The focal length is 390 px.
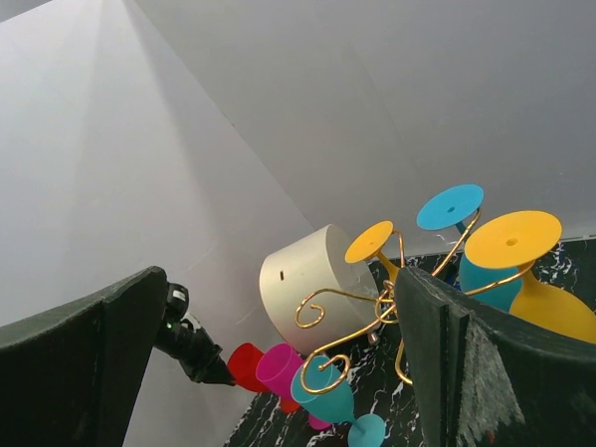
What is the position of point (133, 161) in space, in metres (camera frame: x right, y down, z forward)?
(-0.366, -0.137, 0.876)

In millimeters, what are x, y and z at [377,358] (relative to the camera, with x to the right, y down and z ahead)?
(161, 274, 786)

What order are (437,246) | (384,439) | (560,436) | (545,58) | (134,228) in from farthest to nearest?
(437,246) → (134,228) → (384,439) → (545,58) → (560,436)

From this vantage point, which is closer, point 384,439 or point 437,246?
point 384,439

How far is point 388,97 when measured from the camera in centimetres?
77.5

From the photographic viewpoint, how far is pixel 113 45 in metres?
0.886

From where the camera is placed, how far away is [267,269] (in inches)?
32.41

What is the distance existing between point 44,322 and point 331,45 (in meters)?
0.783

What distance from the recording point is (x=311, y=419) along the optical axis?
764 mm

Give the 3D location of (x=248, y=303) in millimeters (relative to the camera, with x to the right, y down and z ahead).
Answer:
(-127, 204, 1003)

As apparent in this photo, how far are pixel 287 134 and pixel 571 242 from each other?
2.139ft

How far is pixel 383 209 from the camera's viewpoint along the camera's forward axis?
0.981 m

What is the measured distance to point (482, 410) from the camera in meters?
0.081

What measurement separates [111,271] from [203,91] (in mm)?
505

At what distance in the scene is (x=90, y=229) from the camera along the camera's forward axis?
801 mm

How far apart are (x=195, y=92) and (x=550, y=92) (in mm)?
774

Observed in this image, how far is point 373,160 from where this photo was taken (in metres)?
0.899

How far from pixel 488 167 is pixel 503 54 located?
21.5cm

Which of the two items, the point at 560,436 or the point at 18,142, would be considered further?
the point at 18,142

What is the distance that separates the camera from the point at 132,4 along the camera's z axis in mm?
930

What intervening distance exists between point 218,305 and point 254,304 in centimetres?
10.2

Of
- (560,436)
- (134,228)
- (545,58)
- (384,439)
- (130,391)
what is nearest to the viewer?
(560,436)
